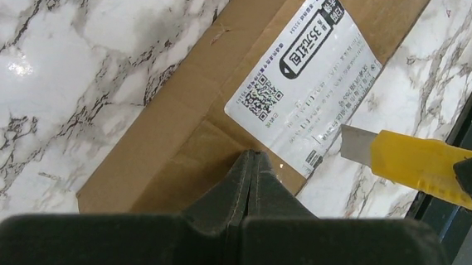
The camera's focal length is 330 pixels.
- L/R of the label seen at (x=306, y=80) w.r.t. gripper: Right
- fingertip approach distance the label seen at (x=306, y=80): 3 cm
- TCP lateral offset to the box seen at (x=274, y=38): Right by 1 cm
- the box seen at (x=274, y=38) distance along gripper axis: 3 cm
